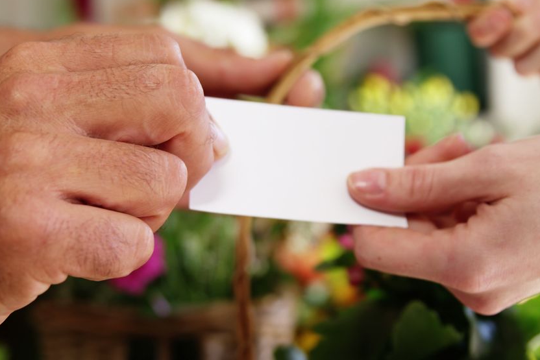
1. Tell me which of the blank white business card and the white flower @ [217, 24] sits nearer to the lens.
The blank white business card is the nearer one.
